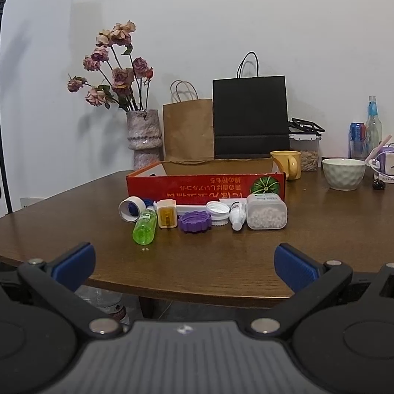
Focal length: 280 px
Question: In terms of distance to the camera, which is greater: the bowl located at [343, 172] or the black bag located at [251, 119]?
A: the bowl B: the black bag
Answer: B

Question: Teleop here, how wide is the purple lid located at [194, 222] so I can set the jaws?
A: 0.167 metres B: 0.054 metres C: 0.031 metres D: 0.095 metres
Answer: B

